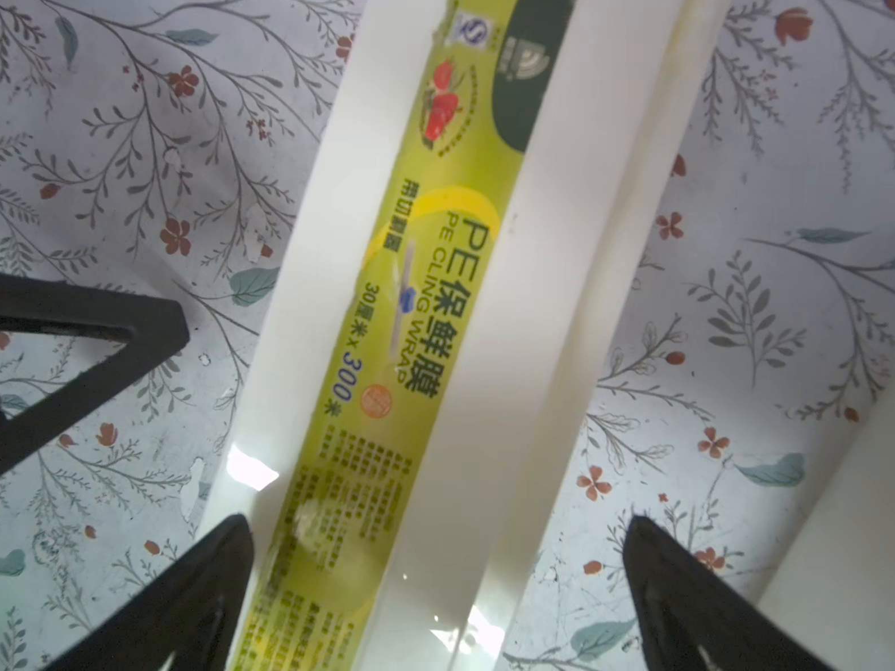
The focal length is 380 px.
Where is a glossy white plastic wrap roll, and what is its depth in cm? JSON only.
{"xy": [520, 407], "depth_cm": 9.2}
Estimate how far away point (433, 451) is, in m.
0.093
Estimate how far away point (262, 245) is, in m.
0.195
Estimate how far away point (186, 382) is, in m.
0.199
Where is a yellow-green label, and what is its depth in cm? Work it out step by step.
Pixel: (502, 33)
Edge pixels: (348, 310), (459, 347)
Size in the image = √((459 - 348)² + (347 - 310)²) = 117 px
True size ≈ 2.9 cm
Depth = focal length · true size / size in the image = 380 · 2.9 / 117 = 9.4 cm
